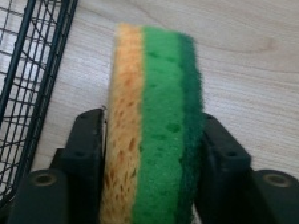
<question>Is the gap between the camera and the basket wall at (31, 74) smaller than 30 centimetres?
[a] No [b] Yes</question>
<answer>b</answer>
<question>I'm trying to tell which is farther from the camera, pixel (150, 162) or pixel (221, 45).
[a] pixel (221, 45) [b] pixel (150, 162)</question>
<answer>a</answer>
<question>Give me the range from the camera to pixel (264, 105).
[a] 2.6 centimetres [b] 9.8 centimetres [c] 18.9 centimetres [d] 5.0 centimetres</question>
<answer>c</answer>
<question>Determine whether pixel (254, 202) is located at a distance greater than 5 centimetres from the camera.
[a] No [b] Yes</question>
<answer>b</answer>
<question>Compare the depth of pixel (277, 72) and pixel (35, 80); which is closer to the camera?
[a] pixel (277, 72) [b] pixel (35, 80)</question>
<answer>b</answer>
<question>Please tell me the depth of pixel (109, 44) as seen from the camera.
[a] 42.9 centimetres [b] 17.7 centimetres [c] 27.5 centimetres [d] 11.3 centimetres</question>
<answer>b</answer>
